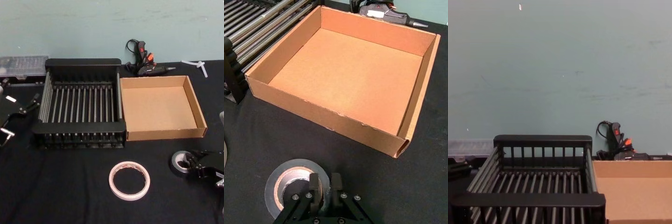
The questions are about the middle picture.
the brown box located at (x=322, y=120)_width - 20cm
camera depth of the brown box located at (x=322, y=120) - 23cm
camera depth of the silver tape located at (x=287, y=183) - 19cm
